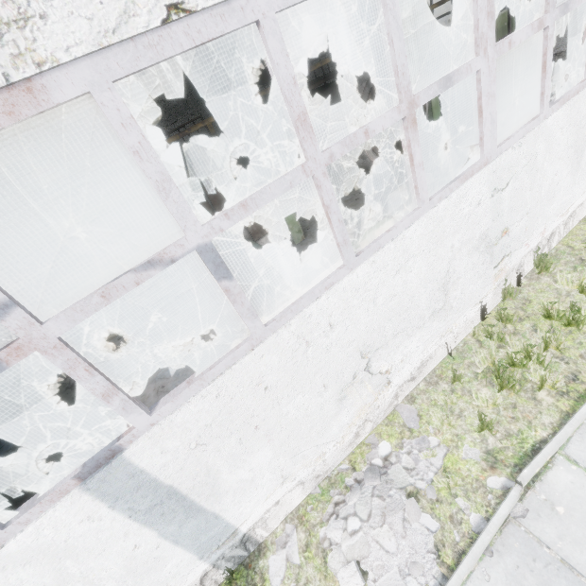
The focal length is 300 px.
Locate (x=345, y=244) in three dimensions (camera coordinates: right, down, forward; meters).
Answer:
(0.57, -0.53, 3.31)

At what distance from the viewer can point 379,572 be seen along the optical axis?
343cm

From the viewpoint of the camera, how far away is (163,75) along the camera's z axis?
47.1 ft

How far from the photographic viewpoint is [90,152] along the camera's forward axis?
632 inches

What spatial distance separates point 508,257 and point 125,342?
35.4 feet

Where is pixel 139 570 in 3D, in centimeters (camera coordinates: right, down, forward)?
(-163, 294, 321)

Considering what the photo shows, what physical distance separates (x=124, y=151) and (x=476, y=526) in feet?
65.5

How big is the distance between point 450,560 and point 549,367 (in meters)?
2.97

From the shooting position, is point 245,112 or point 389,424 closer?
point 389,424

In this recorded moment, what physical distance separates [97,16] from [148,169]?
834mm

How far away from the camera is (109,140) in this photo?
1631 cm

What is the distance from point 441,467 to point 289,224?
815cm

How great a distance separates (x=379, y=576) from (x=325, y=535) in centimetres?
74

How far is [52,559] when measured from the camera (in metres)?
2.66

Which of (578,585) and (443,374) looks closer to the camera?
(578,585)

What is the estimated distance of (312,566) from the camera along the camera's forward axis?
3.74 metres

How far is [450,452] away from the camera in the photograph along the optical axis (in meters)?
4.09

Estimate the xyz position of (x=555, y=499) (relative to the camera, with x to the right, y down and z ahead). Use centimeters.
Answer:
(292, 229, 335)

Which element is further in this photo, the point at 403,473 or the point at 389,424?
the point at 389,424

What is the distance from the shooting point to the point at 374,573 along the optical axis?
3425 millimetres

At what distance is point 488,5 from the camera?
3.29 m

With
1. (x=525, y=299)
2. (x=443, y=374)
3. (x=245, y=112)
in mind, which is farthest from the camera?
(x=245, y=112)

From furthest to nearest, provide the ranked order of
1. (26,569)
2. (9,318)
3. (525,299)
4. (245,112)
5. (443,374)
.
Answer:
(245,112) > (525,299) > (443,374) > (26,569) > (9,318)
